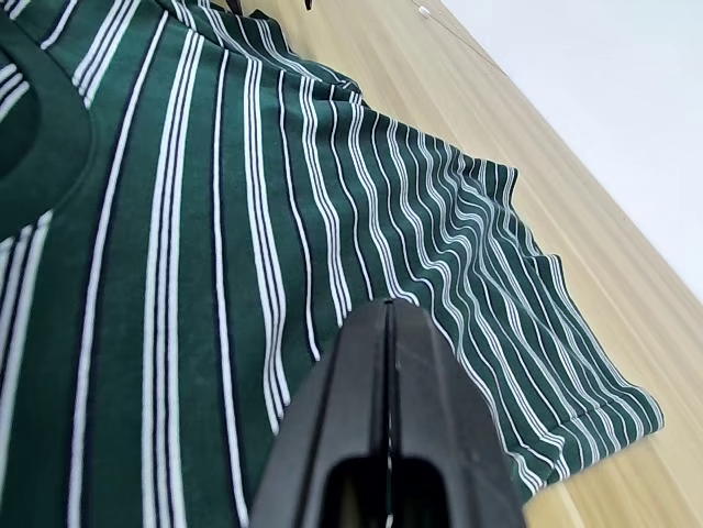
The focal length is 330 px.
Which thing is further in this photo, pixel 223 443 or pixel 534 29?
pixel 534 29

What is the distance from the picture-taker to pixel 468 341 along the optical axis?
0.715ft

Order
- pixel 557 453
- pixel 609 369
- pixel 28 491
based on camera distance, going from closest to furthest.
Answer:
pixel 28 491, pixel 557 453, pixel 609 369

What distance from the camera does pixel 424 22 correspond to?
0.595 meters

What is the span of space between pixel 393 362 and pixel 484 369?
0.170 meters

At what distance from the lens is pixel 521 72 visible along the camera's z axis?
2.230ft

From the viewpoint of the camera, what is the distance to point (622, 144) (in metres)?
0.592

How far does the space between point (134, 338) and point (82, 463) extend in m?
0.039

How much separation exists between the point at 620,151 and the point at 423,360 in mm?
743

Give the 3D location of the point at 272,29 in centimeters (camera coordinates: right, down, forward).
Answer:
(-7.1, -20.8, 27.2)

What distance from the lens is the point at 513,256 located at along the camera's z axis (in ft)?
1.027

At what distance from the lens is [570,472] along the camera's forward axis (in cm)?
19.9

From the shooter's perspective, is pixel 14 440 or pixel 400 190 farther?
pixel 400 190

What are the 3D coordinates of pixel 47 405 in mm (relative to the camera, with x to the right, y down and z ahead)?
(-91, 35, 96)

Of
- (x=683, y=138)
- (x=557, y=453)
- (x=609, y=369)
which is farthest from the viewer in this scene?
(x=683, y=138)

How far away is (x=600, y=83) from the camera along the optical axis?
601mm

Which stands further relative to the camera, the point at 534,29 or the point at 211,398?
the point at 534,29

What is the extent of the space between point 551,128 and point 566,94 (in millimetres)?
65

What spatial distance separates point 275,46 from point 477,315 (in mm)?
261

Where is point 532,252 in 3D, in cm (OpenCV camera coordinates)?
(17.3, -3.3, 33.7)

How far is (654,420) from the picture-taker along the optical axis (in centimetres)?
26.6

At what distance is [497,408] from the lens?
0.202 m
